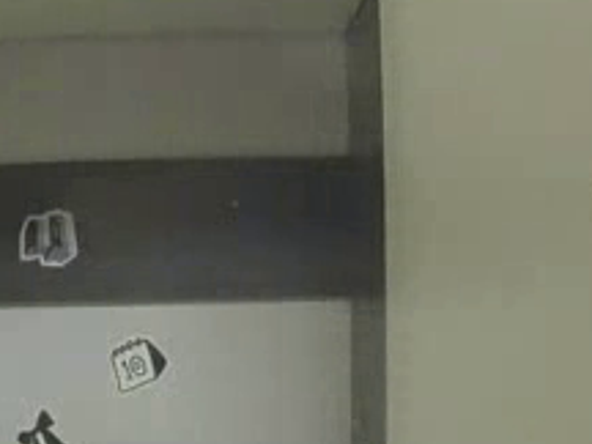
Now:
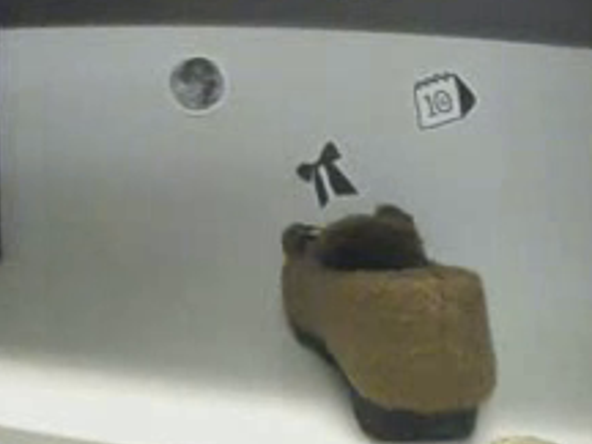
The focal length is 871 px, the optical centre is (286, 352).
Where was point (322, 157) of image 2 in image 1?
[38, 425]
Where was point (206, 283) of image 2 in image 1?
out of view
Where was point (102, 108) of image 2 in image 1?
out of view
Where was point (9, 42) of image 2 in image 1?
out of view
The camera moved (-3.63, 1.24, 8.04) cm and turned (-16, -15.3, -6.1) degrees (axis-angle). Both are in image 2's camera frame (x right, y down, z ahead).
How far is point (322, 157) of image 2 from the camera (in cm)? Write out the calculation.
In image 1: (38, 425)
Lens distortion: too large to triangulate
Estimated depth ≈ 59.7 cm
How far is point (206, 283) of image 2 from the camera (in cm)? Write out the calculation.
In image 1: out of view, so can't triangulate
Estimated depth ≈ 63.9 cm
